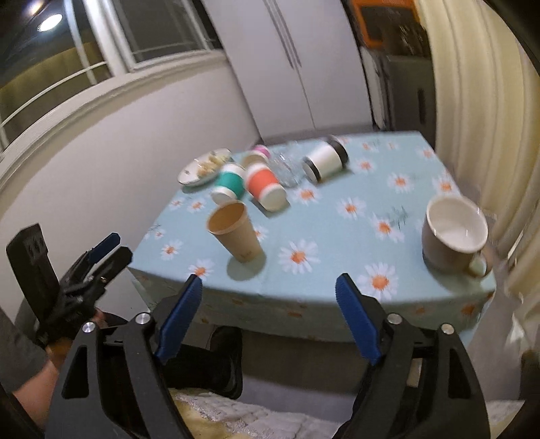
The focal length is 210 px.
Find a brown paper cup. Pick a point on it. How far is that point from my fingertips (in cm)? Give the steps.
Where the fingertips would meet: at (269, 281), depth ≈ 12.9 cm
Brown paper cup: at (225, 215), depth ≈ 34.0 cm
Forward = object depth − fingertip depth = 34.0 − 12.9 = 21.1 cm
Right of the fingertips ≈ -7.0 cm
Down from the fingertips ≈ -5.1 cm
Distance = √(forward² + right² + down²) = √(21.1² + (-7.0)² + (-5.1)²) = 22.8 cm
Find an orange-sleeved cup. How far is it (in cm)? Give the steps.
Pixel: (263, 185)
Edge pixels: (253, 196), (277, 178)
Size in pixels = √((277 − 253)² + (196 − 178)²) = 30 px
True size ≈ 6.0 cm
Distance = focal length × true size ÷ size in pixels = 210 × 6.0 ÷ 30 = 42.0 cm
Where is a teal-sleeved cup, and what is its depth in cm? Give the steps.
Pixel: (229, 185)
Edge pixels: (217, 179), (244, 191)
Size in pixels = √((244 − 217)² + (191 − 179)²) = 30 px
True size ≈ 7.0 cm
Distance = focal length × true size ÷ size in pixels = 210 × 7.0 ÷ 30 = 49.0 cm
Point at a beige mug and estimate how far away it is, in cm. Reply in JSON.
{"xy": [445, 224], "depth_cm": 22.8}
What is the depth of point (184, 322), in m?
0.08
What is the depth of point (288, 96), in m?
1.44
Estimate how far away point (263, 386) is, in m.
0.51
